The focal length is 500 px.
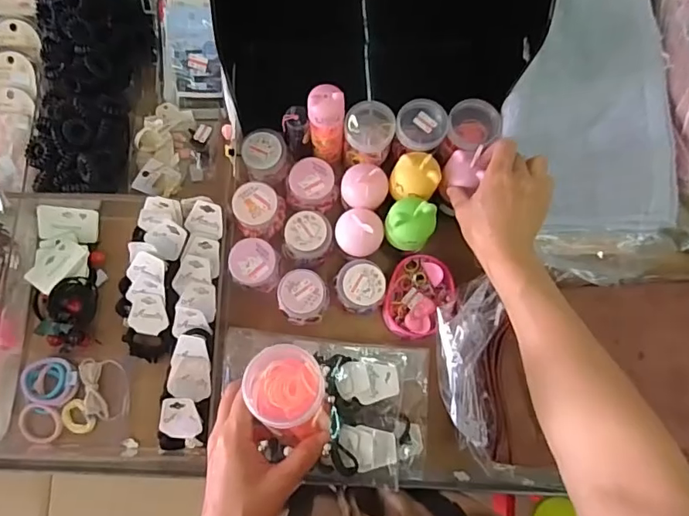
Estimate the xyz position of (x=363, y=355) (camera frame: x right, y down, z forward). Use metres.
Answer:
(0.020, 0.108, 0.557)

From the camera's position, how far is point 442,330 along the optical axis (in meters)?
0.551

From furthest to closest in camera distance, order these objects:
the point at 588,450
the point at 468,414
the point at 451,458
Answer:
the point at 451,458 > the point at 468,414 > the point at 588,450

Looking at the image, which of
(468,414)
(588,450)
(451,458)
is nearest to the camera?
(588,450)

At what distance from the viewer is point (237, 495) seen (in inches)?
13.92

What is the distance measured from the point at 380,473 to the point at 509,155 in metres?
0.345

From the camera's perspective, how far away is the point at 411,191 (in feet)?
1.819

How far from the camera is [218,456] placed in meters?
0.371

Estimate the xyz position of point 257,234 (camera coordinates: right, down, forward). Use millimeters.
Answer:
(-105, -28, 598)

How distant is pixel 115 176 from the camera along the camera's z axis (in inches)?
22.43

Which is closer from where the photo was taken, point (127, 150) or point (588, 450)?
point (588, 450)

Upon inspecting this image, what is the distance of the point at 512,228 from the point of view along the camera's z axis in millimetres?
475

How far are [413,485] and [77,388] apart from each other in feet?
1.290

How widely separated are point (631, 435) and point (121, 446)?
49.7 cm

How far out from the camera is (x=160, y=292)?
55.6 centimetres

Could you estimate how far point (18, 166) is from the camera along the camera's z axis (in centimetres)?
58.7

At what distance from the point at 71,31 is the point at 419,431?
604mm

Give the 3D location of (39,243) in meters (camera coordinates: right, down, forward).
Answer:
(-0.370, -0.017, 0.583)

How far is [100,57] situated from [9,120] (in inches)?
5.32

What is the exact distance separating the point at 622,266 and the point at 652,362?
0.365 ft

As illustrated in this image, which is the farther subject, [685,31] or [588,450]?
[685,31]

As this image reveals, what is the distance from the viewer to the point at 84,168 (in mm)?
552
